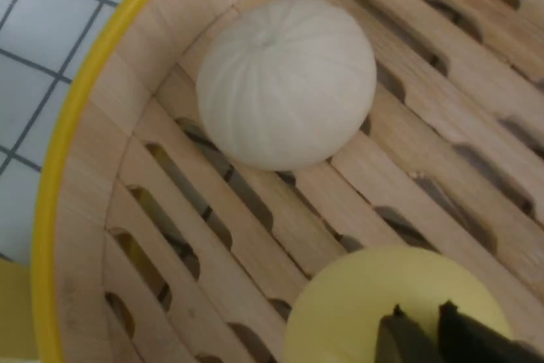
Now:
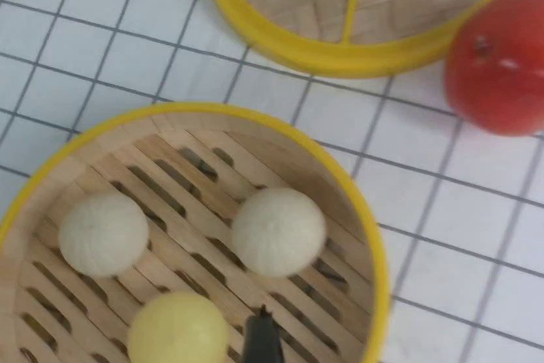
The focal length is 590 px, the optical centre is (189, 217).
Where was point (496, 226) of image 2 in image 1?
out of view
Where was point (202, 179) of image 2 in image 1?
[486, 1]
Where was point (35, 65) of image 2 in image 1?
out of view
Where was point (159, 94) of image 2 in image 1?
out of view
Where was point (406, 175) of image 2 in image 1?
out of view
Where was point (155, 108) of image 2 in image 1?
out of view
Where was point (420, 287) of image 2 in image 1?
out of view
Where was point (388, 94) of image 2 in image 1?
out of view
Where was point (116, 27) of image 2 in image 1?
out of view
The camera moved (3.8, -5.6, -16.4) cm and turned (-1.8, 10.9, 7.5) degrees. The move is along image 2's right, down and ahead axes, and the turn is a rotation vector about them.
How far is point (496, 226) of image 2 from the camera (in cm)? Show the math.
Same point in image 1: out of view, so can't triangulate
Estimated depth: about 34.6 cm
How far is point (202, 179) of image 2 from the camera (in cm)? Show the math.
Same point in image 1: (486, 1)
Lens distortion: small
Without the rotation = (486, 1) rotated by (1.8, -10.9, -7.5) degrees = (330, -33)
Parallax in y = -33 - 179 = -212 px
Pixels from centre = -33 - 217 = -250 px
Depth = (focal length * move down - pixels from centre * move ahead) / parallax = (590 * (-5.6) - (-250) * (-16.4)) / (-212) = (-3304 - 4100) / (-212) = -7404 / (-212) = 34.9 cm
